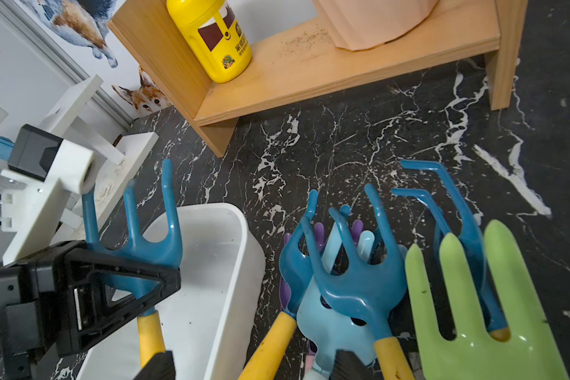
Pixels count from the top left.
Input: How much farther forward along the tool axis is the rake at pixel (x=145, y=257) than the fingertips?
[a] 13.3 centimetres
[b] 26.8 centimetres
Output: a
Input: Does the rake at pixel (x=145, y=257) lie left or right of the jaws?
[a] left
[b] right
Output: a
